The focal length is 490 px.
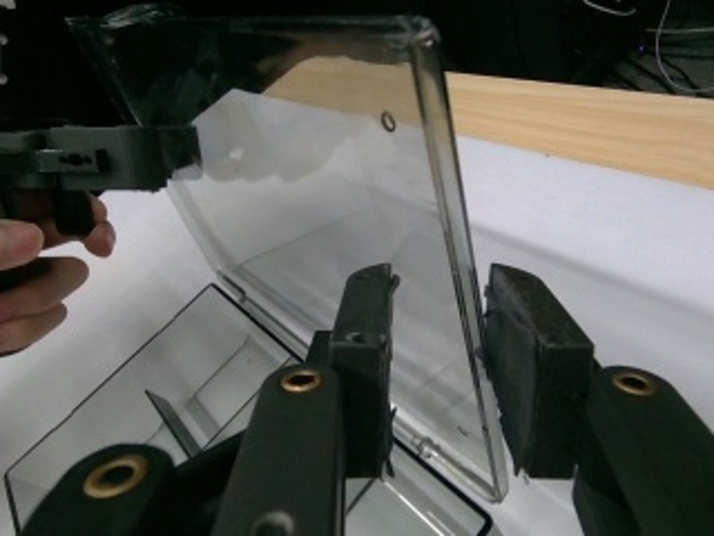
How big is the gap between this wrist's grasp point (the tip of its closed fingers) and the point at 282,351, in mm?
166

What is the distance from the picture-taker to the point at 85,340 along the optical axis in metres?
0.355

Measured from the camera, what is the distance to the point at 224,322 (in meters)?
0.266

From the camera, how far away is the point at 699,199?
0.219m

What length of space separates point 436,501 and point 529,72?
1.316 metres

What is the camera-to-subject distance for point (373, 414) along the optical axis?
2.82 inches

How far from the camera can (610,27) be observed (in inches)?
48.26

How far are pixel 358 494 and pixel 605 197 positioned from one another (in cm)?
18.7

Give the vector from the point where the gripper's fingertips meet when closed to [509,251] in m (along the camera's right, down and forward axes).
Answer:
(0.063, -0.015, 0.135)

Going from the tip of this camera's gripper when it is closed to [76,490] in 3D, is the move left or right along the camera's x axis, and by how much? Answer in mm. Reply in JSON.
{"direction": "left", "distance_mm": 46}

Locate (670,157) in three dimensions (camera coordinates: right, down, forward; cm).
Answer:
(18.3, -6.5, 27.0)

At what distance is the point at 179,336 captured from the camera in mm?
251

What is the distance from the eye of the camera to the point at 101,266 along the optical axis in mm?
419

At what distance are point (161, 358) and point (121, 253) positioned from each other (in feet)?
0.670

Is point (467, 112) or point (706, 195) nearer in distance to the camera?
point (706, 195)

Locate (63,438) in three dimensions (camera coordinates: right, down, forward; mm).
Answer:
(-135, 79, 232)

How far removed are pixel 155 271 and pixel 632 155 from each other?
1.117ft

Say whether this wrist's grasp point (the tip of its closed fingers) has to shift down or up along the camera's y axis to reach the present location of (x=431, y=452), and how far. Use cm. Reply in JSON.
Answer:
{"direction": "down", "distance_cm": 5.0}

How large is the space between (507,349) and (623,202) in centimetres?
19.4

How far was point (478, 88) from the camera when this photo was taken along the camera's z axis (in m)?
0.397

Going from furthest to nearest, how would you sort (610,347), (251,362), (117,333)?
(117,333)
(251,362)
(610,347)

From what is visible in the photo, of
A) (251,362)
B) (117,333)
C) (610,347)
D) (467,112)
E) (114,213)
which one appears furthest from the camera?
(114,213)

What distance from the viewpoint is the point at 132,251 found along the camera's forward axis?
0.413 meters

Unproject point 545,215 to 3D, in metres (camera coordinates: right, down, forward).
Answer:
(0.101, -0.028, 0.252)

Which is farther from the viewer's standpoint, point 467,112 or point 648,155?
point 467,112
